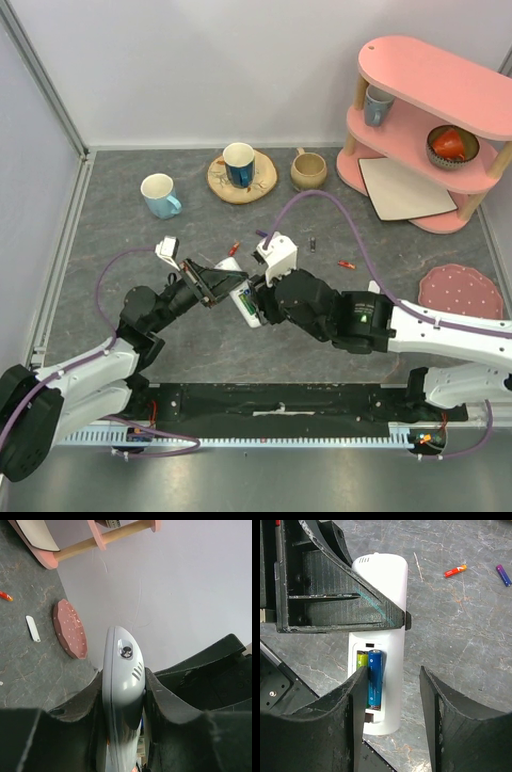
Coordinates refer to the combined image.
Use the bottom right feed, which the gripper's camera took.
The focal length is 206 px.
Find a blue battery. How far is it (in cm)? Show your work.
Position in the image: (375, 677)
Opposite edges: (375, 650), (375, 709)
Span in pixels = 709 - 650 = 59 px
True span ≈ 4.3 cm
Depth = focal length · true span / span in pixels = 206 · 4.3 / 59 = 15.0 cm
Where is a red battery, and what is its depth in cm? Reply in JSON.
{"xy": [455, 571], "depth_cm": 38.5}
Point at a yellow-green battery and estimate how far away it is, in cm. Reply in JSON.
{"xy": [362, 660], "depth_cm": 15.3}
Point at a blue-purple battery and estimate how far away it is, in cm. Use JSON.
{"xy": [502, 575], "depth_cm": 37.3}
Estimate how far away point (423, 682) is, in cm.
13.0
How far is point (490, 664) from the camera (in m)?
0.35
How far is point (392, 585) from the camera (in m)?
0.15
